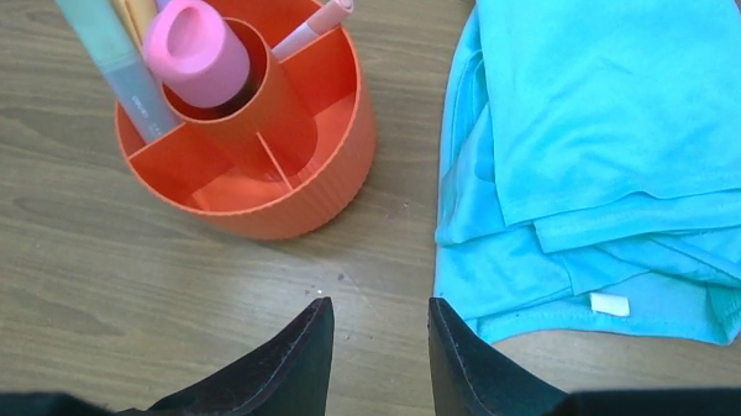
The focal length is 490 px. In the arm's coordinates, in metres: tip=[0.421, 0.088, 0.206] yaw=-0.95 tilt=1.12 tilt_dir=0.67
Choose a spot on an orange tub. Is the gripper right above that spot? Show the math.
Orange tub: at (248, 168)
Spot straight below the gripper: (420, 341)
Gap right in the image ≈ -0.107 m
Gap up in the image ≈ 0.111 m
Image right, in the arm's axes = (cos(yaw), sin(yaw)) = (cos(-0.95), sin(-0.95)) = (0.582, -0.813)
Image up, in the arm's axes = (-sin(yaw), cos(yaw)) = (0.813, 0.582)
Move = gap right × image right + gap up × image up = -0.107 × (0.582, -0.813) + 0.111 × (0.813, 0.582) = (0.028, 0.152) m
Goal = tip + move = (0.421, 0.088) + (0.028, 0.152) = (0.449, 0.240) m
Length of the move = √(0.028² + 0.152²) = 0.155 m
Lined up (within 0.02 m)? 0.155 ≥ 0.02, so no
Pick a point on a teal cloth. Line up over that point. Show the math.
Teal cloth: at (615, 141)
Spot straight below the gripper: (420, 341)
Gap right in the image ≈ 0.139 m
Gap up in the image ≈ 0.131 m
Image right, in the arm's axes = (cos(yaw), sin(yaw)) = (cos(-0.95), sin(-0.95)) = (0.582, -0.813)
Image up, in the arm's axes = (-sin(yaw), cos(yaw)) = (0.813, 0.582)
Move = gap right × image right + gap up × image up = 0.139 × (0.582, -0.813) + 0.131 × (0.813, 0.582) = (0.187, -0.037) m
Goal = tip + move = (0.421, 0.088) + (0.187, -0.037) = (0.608, 0.051) m
Length of the move = √(0.187² + (-0.037)²) = 0.191 m
Lined up before moving (within 0.02 m)? 0.191 ≥ 0.02, so no
